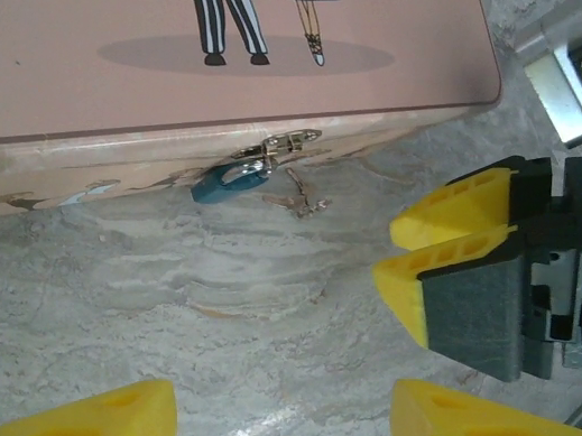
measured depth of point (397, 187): 0.28m
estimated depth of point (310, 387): 0.22m
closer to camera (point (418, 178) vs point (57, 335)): point (57, 335)
